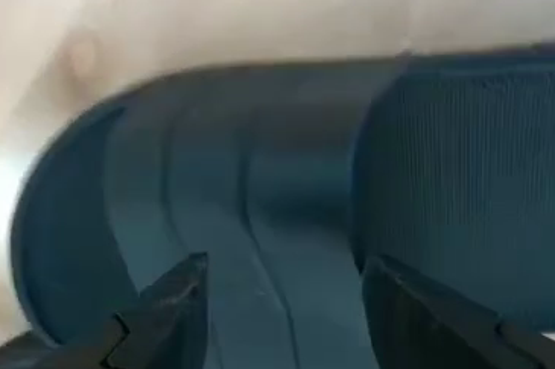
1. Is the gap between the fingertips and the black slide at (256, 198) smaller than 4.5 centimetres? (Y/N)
Y
